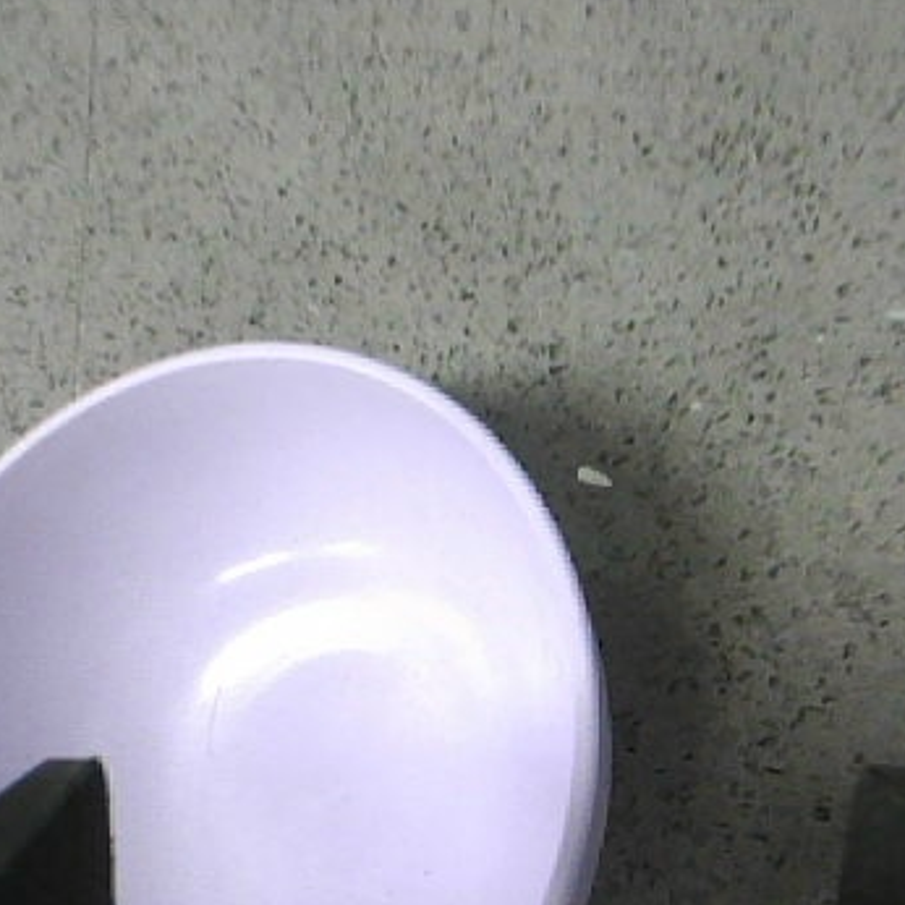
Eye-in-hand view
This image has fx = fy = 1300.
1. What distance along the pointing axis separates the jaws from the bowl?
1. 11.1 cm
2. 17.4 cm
1
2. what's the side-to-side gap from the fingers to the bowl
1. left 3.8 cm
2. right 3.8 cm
1
